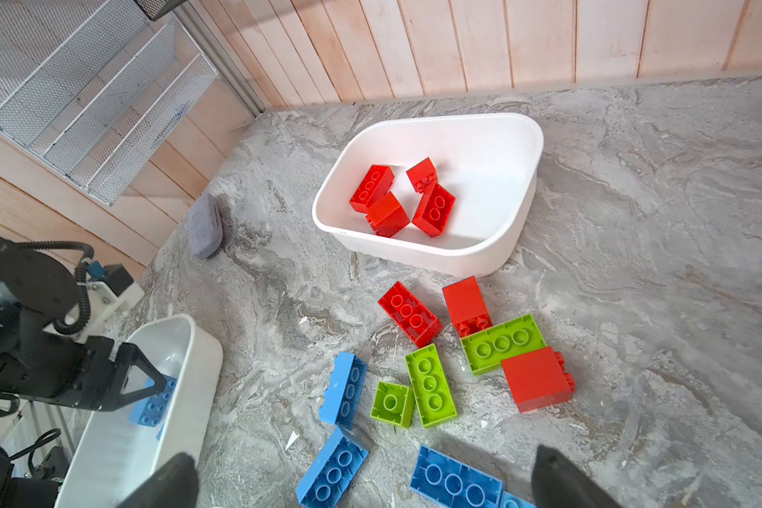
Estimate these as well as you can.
Query: With respect to the gripper's fingertips, which is farther: the white shallow plastic tub seen at <482, 151> or the lime green lego seen at <431, 391>?
Result: the white shallow plastic tub
Query: Estimate from the photo: is the blue brick seen at <445, 480> within 0.1 m of the gripper's fingertips in a straight line? Return a boolean.
Result: false
